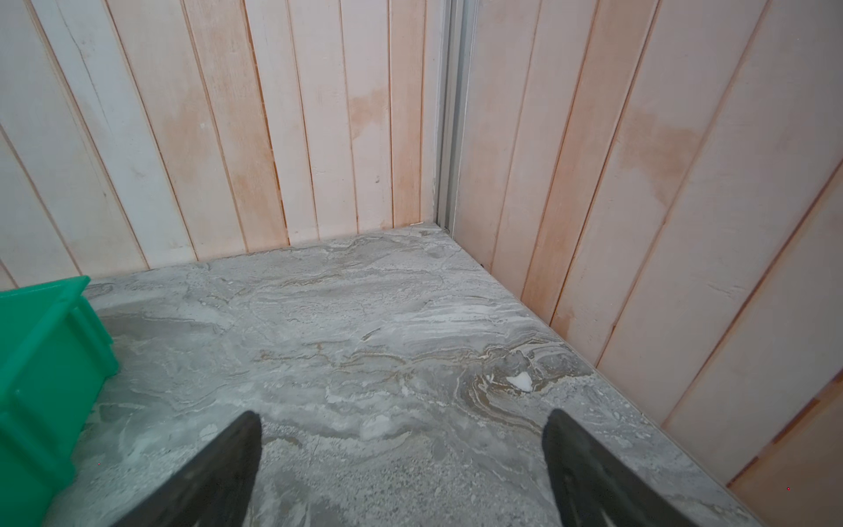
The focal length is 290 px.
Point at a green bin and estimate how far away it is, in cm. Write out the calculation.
Position in the image: (57, 357)
Endpoints: (59, 280), (59, 490)
Span in the image = 490 - 280 = 210 px
Real span ~ 14.6 cm
Depth = focal length * real span / span in the image = 290 * 14.6 / 210 = 20.2 cm
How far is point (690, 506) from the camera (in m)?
0.19
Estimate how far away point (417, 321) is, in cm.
32.3
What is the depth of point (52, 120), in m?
0.35
